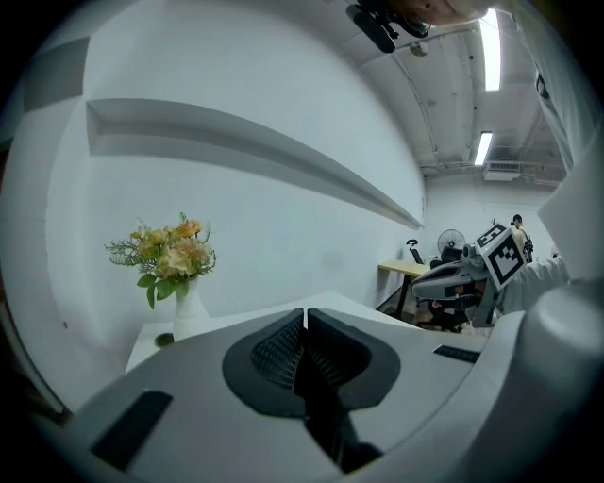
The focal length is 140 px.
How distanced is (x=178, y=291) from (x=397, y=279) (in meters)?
2.95

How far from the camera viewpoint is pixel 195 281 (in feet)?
0.78

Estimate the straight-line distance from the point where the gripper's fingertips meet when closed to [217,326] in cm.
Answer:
43.0

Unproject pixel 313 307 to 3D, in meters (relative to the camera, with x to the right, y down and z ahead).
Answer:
(0.044, 0.277, 0.559)

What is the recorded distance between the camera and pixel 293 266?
32.18 inches

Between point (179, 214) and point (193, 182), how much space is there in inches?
5.52

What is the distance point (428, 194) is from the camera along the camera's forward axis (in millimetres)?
3199

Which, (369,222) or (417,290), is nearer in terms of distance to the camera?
(417,290)

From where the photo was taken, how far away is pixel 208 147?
47.7cm

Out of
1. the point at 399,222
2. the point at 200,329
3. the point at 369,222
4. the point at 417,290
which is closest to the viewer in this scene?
the point at 417,290

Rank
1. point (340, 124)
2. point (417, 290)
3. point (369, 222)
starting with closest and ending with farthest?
point (417, 290) < point (340, 124) < point (369, 222)

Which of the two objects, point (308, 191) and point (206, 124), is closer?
point (206, 124)

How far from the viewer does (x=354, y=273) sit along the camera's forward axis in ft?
4.12

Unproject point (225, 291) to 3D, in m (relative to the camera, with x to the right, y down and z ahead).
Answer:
(-0.358, 0.237, 0.585)

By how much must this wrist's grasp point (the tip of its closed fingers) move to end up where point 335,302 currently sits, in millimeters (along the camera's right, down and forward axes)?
(137, 227, 496)

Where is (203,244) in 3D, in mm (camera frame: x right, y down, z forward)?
(-180, 8, 227)

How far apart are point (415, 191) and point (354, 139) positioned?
7.418 ft

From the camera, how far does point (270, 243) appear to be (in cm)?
71.1

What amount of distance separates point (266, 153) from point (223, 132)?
0.23m

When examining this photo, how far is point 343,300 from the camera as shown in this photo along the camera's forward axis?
2.050ft

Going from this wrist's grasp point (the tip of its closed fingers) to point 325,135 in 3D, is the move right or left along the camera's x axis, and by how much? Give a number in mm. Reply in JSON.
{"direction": "right", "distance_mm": 110}

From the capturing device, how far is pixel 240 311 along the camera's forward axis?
2.078ft

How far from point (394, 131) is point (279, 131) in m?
1.91

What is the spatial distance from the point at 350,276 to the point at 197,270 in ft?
3.94

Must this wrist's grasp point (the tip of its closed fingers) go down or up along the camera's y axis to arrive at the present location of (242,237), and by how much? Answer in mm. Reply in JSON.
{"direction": "up", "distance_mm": 68}

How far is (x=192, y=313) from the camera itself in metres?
0.23

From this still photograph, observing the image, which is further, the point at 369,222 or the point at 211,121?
the point at 369,222
